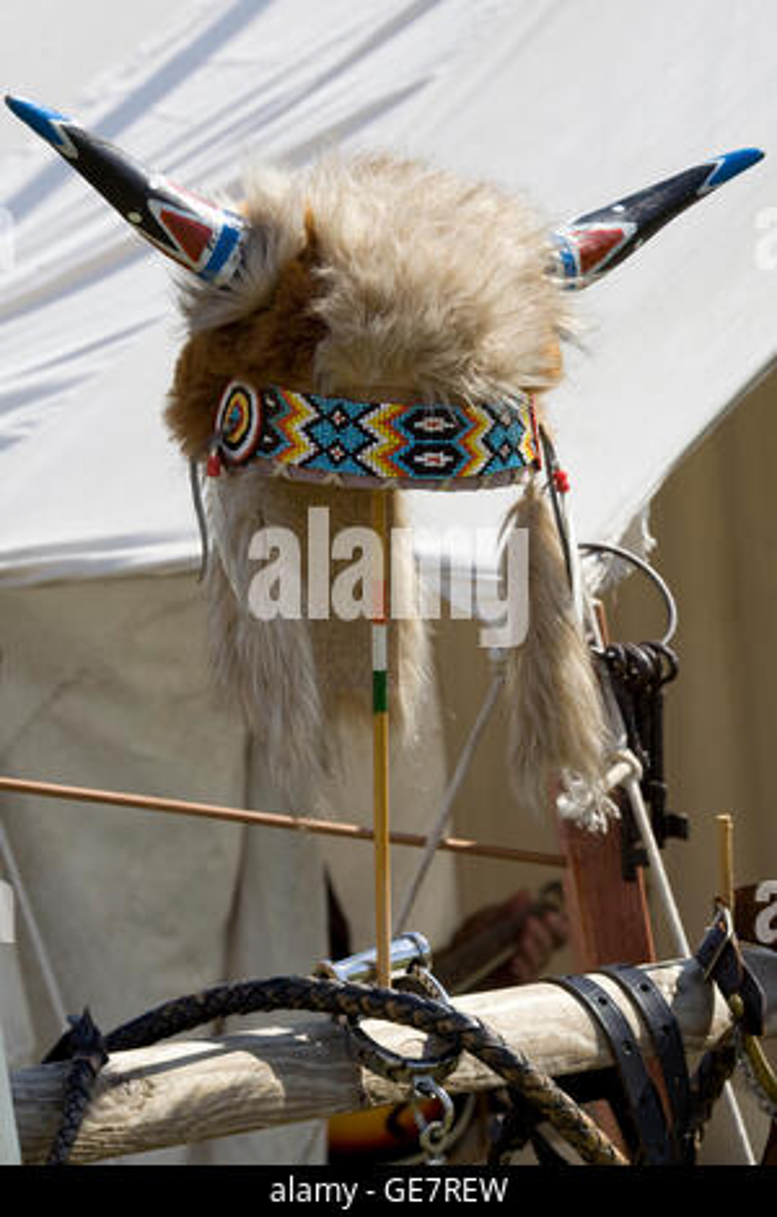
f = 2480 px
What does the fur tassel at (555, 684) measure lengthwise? 0.21 meters
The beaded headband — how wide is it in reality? 0.05 meters
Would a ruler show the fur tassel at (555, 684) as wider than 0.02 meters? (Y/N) Y
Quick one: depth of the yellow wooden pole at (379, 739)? 1.42 meters
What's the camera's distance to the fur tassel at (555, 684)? 1.52 meters
